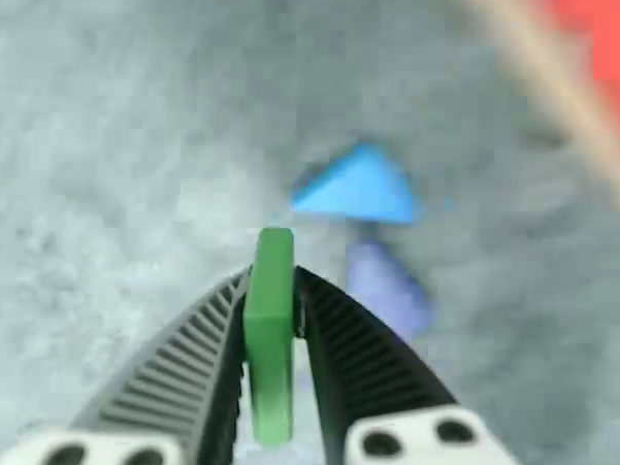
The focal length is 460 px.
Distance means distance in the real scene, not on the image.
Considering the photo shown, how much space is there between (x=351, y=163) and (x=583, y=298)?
10.5cm

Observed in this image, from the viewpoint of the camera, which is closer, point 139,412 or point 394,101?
point 139,412

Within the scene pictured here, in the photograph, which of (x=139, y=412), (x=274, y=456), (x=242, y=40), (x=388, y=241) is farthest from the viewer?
(x=274, y=456)

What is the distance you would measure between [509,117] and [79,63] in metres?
0.138

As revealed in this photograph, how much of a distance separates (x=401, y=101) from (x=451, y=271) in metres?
0.067

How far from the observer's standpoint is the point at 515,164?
0.157 metres

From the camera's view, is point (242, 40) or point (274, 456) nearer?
point (242, 40)

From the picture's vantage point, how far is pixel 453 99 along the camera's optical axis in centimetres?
14.9

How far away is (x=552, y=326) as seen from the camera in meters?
0.184

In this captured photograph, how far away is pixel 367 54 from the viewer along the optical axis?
14.4cm

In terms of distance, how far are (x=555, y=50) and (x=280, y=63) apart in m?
0.083

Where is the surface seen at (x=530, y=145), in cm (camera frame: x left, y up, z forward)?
(-7.3, 2.9, 15.5)

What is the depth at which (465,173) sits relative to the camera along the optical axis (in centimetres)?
15.9

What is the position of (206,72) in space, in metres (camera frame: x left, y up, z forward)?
(0.033, 0.051, 0.148)

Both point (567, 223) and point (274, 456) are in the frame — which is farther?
point (274, 456)

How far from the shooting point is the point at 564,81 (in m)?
0.145

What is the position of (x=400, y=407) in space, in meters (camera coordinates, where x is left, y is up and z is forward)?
(-0.016, -0.031, 0.083)

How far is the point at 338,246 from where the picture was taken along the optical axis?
17.3cm

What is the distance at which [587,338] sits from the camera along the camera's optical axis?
0.610 ft

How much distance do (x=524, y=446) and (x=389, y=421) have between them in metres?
0.173

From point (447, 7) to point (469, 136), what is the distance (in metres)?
0.040

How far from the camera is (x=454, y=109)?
0.493ft

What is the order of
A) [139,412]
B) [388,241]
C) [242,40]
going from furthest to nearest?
[388,241] > [242,40] > [139,412]
